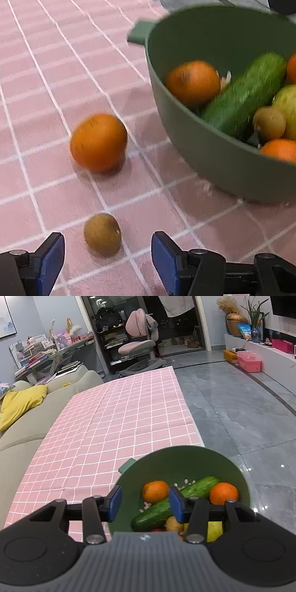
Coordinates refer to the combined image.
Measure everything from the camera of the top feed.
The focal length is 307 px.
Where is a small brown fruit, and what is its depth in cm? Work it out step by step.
Position in the image: (103, 233)
Opposite edges: (84, 241), (120, 229)
Size in pixels = √((120 − 84)² + (241 − 229)²) = 38 px
Real size ≈ 2.4 cm
Depth = focal length × real size / size in pixels = 307 × 2.4 / 38 = 19.4 cm
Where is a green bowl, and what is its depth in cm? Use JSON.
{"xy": [262, 179], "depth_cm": 16.4}
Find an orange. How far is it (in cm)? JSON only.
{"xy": [98, 142], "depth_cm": 21.3}
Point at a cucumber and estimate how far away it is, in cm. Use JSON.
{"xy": [244, 94], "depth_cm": 21.7}
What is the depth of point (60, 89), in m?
0.301
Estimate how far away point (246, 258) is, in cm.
18.9
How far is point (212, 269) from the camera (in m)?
0.087
